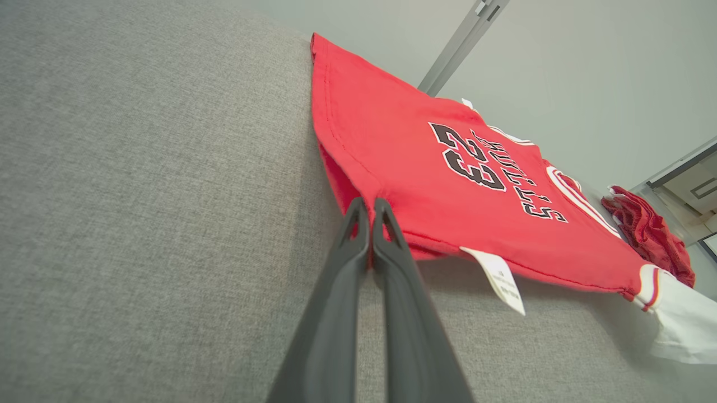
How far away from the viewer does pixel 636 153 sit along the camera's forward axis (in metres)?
0.87

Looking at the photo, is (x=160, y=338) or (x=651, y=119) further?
(x=651, y=119)

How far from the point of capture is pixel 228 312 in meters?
0.11

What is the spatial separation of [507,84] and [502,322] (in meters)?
0.70

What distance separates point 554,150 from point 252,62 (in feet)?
3.16

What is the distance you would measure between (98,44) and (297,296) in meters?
0.20

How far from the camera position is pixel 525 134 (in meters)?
0.82

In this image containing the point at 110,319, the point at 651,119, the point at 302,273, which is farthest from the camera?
the point at 651,119

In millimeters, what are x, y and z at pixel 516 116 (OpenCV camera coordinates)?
(454, -217, 775)

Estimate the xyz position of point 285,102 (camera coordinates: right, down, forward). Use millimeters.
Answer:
(-56, -70, 210)

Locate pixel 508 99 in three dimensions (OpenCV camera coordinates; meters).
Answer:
(0.412, -0.253, 0.736)

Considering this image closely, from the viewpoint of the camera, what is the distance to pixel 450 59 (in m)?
0.65

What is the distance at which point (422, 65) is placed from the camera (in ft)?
2.14

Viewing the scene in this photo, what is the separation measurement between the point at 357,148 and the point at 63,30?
20.3 cm

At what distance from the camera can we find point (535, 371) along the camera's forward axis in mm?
170

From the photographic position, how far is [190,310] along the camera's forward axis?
0.356 ft

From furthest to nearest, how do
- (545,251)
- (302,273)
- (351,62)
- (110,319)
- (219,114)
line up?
(351,62) > (545,251) > (219,114) > (302,273) > (110,319)

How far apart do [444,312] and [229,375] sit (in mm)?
118

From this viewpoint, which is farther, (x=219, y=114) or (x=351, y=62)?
(x=351, y=62)

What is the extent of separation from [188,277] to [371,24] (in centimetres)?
62.8

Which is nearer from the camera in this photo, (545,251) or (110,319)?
(110,319)

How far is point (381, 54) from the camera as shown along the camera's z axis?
2.078ft

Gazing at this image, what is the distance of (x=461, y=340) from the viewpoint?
0.516ft
